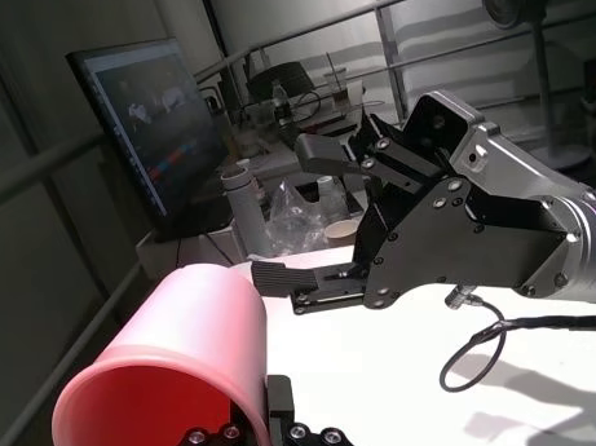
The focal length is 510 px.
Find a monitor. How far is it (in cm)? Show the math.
Location: (144, 96)
Opposite edges: (119, 46), (195, 190)
Span in the image = √((195 − 119)² + (190 − 46)²) = 163 px
True span ≈ 37.2 cm
Distance from the camera = focal length × true span ÷ span in the image = 510 × 37.2 ÷ 163 = 116.4 cm
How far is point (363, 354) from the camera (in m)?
0.514
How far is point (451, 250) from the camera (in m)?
0.244
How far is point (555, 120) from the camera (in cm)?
281.6
